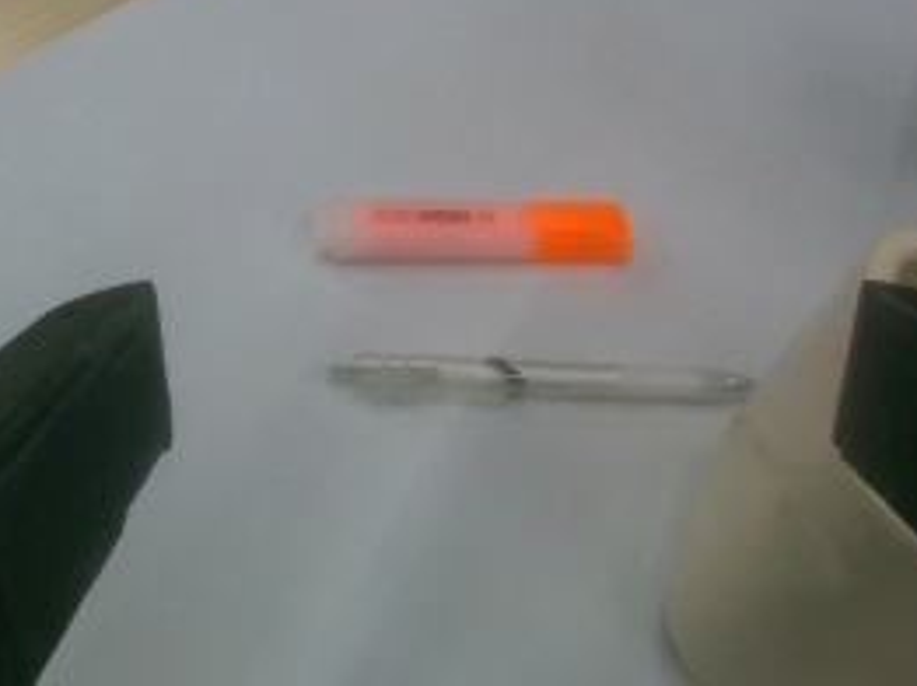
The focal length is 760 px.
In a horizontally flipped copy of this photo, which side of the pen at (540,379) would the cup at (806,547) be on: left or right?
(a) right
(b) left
b
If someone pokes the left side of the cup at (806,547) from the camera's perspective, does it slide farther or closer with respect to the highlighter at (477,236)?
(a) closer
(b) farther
b
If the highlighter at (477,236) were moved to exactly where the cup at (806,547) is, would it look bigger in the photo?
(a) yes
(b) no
a
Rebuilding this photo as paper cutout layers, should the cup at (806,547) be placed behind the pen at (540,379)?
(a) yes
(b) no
b
